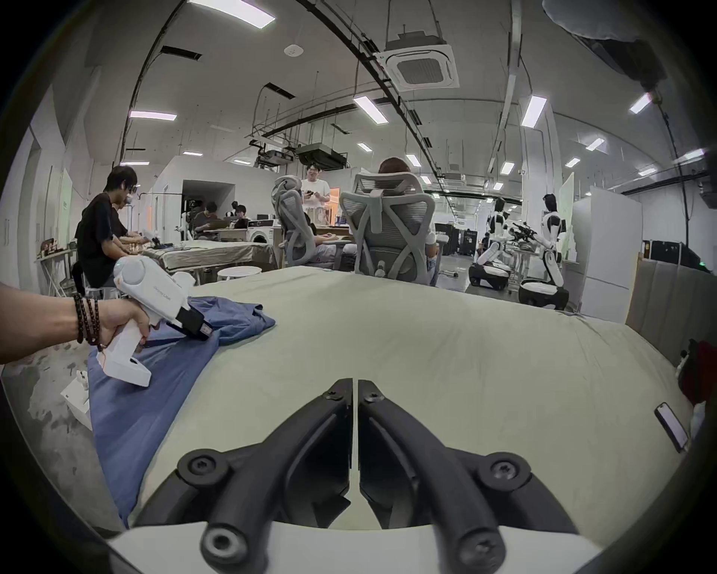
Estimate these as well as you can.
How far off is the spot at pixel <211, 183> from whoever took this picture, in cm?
503.9 cm.
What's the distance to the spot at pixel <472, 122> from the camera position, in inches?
176.5 in.
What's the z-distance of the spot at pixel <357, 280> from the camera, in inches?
39.7 in.
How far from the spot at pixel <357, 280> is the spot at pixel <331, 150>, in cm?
659.3 cm.
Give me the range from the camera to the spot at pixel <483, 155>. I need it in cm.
549.9 cm.
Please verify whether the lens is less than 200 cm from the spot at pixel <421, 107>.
No.
